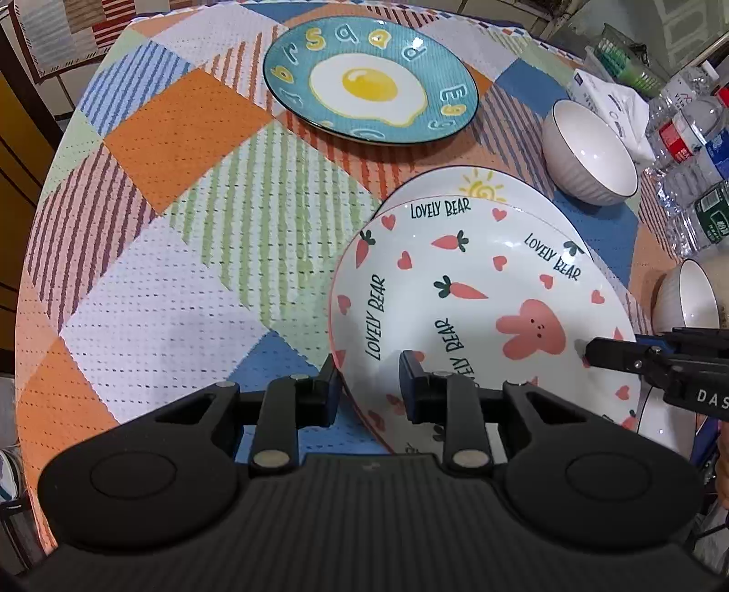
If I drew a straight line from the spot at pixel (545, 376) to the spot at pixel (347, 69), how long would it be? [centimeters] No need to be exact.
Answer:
around 31 cm
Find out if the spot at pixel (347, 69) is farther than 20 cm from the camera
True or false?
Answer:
true
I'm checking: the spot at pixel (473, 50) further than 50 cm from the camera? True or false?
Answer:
false
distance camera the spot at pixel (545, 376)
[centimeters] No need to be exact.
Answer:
around 18 cm
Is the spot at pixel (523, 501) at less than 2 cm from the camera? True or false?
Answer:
false
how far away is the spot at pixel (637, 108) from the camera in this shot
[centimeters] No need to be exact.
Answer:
around 29 cm
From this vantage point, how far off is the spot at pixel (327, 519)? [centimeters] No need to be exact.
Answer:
around 4 cm
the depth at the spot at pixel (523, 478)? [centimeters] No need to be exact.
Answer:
around 5 cm
